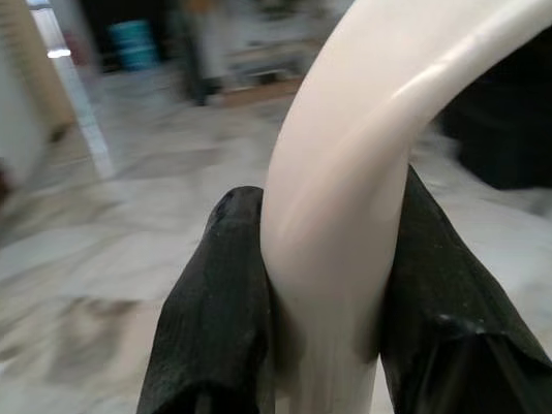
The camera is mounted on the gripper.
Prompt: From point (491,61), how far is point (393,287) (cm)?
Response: 4.9 cm

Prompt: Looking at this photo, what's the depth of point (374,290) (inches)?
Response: 2.5 in

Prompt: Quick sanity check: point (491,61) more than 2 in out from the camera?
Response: Yep

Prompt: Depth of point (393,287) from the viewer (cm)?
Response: 6.5 cm

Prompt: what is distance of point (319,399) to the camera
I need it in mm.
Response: 77 mm

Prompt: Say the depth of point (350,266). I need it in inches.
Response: 2.4 in

